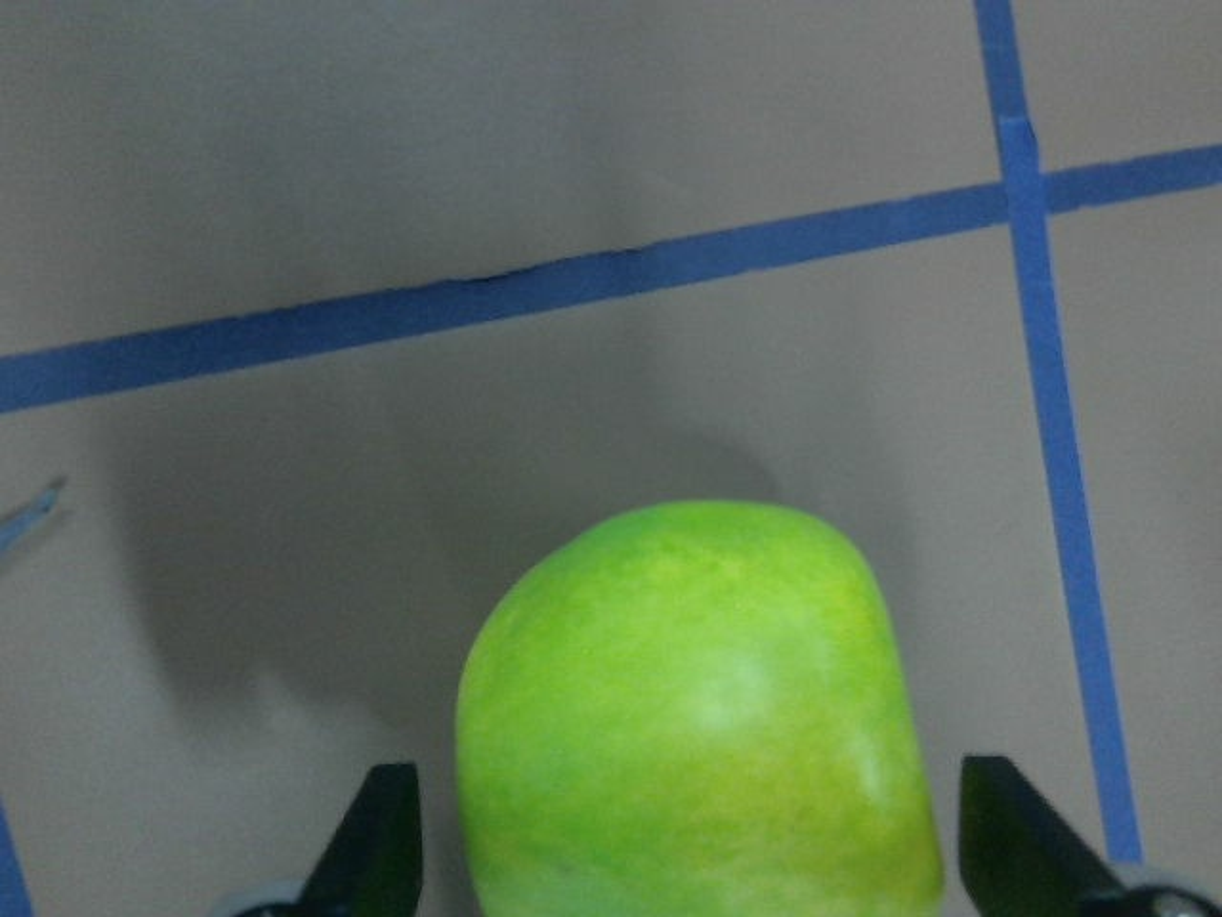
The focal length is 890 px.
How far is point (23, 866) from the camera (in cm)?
16.2
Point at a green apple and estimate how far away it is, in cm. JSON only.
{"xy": [690, 736], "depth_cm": 13.7}
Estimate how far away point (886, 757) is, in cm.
14.9
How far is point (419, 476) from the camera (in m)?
0.176
